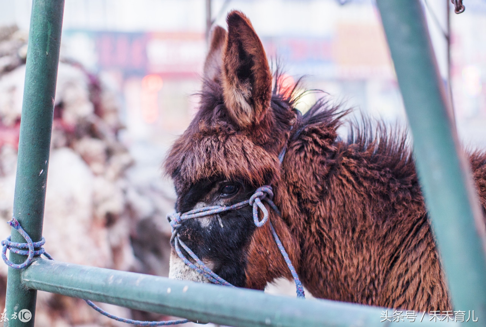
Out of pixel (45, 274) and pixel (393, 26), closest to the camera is pixel (393, 26).
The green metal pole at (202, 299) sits 756 millimeters from the camera.
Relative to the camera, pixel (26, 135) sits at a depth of 994 millimeters.
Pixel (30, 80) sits 998 millimeters from the camera.
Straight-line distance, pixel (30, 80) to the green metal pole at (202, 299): 610 millimeters.
